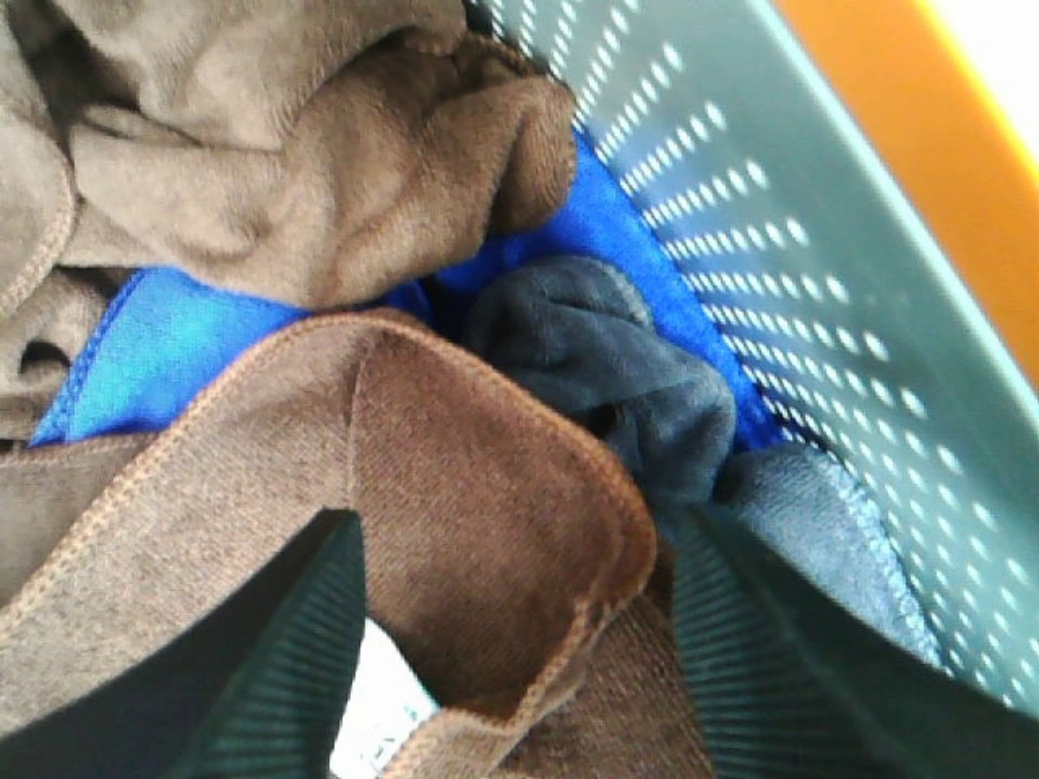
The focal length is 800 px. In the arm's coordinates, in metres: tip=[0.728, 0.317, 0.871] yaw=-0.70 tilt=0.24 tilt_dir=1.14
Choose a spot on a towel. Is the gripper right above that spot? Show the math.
Towel: pixel (455, 463)
Where the gripper would land: (525, 486)
Offset right in the image ≈ -0.015 m
Offset up in the image ≈ 0.003 m
Image right, in the arm's axes = (cos(yaw), sin(yaw)) = (cos(-0.70), sin(-0.70)) = (0.765, -0.644)
Image up, in the arm's axes = (-sin(yaw), cos(yaw)) = (0.644, 0.765)
Move = offset right × image right + offset up × image up = -0.015 × (0.765, -0.644) + 0.003 × (0.644, 0.765) = (-0.010, 0.012) m
Target = tip + move = (0.728, 0.317) + (-0.010, 0.012) = (0.718, 0.329) m
Length of the move = √((-0.010)² + 0.012²) = 0.016 m
Lined up (within 0.02 m)? 0.016 < 0.02, so yes
